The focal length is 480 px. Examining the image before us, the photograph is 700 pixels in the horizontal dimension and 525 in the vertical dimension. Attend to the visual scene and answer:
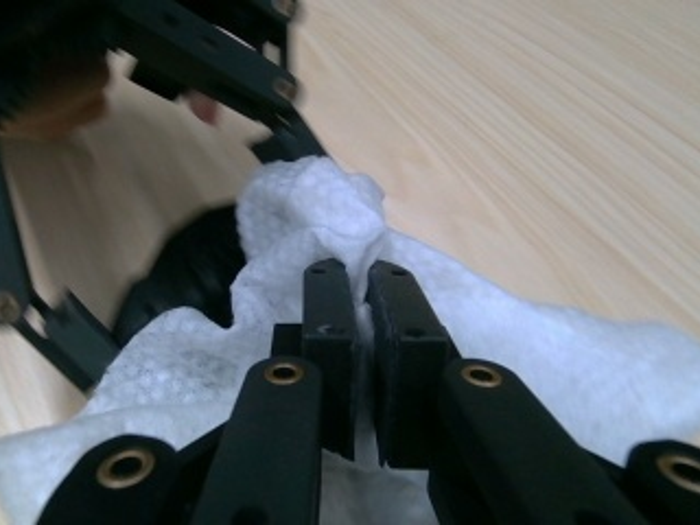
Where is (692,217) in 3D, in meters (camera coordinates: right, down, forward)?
(0.137, -0.018, 0.203)

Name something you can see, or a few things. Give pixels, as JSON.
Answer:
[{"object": "white tissue", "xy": [261, 322]}]

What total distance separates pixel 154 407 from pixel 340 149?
0.469 ft

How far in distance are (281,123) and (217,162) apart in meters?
0.07

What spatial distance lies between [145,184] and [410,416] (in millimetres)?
152

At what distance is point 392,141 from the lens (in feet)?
0.69

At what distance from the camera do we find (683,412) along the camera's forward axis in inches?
4.10

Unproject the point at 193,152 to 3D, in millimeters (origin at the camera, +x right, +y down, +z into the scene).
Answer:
(-66, -47, 196)

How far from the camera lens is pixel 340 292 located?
8.2 centimetres

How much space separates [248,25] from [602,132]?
17.6cm

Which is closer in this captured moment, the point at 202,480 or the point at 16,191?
the point at 202,480

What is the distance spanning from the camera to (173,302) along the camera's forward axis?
115mm

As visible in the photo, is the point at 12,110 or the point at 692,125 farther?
the point at 692,125

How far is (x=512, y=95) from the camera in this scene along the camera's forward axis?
0.782 ft

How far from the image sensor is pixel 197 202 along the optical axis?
0.18 meters

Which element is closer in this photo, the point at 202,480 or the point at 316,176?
the point at 202,480

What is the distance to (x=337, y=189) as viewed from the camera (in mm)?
101

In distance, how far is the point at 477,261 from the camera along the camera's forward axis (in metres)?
0.18
